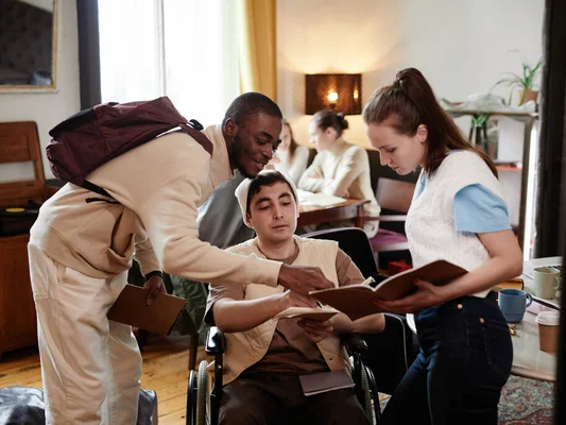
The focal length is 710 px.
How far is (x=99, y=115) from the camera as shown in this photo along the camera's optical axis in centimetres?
204

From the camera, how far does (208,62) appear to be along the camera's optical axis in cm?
557

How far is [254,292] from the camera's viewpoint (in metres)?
2.28

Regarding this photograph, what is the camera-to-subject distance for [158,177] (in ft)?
6.11

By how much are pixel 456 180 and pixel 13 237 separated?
2887mm

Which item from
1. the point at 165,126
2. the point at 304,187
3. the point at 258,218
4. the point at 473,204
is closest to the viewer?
the point at 473,204

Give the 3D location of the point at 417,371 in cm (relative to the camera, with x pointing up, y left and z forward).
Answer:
(-42, -36, 190)

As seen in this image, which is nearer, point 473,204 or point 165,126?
point 473,204

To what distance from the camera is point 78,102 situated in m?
4.58

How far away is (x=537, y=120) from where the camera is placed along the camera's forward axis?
14.6 feet

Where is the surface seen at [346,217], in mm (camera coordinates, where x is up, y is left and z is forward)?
(-30, -405, 4517)

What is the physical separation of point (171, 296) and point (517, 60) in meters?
3.76

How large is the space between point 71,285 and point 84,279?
41 millimetres

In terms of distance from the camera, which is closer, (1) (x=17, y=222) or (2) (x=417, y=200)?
(2) (x=417, y=200)

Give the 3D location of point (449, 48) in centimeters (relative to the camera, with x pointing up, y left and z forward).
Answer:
(127, -129, 550)

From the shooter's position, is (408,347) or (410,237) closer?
(410,237)

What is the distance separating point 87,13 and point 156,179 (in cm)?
301

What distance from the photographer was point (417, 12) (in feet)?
18.7

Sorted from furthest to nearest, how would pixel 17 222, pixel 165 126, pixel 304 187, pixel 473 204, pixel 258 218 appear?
pixel 304 187
pixel 17 222
pixel 258 218
pixel 165 126
pixel 473 204

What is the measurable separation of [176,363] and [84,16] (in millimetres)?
2251

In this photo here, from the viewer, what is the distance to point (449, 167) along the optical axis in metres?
1.70

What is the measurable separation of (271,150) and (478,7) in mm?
3794

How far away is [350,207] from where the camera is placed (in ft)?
14.8
